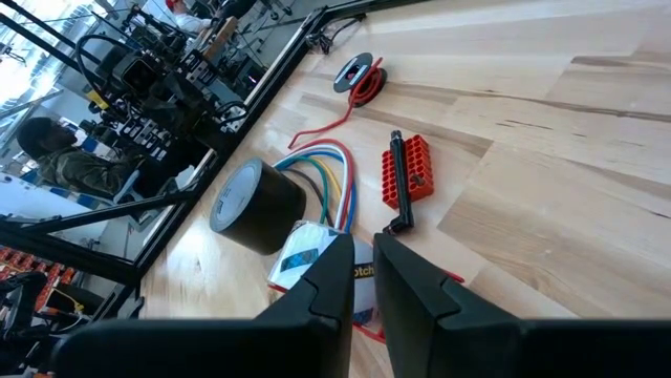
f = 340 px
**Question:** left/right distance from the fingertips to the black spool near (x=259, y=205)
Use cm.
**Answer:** Left: 9.6 centimeters.

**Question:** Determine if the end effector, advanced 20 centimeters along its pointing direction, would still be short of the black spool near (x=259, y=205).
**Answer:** Yes.

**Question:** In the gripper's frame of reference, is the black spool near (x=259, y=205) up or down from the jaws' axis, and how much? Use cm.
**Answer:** Down: 10.0 centimeters.

